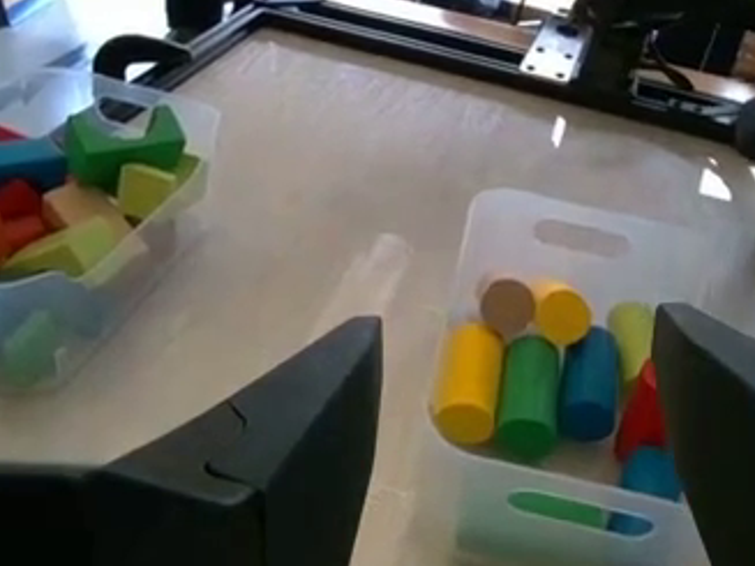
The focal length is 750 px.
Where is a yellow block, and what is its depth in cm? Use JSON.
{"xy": [465, 405], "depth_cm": 36.7}
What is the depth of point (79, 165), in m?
0.423
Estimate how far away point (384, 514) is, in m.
0.350
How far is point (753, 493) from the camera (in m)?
0.077
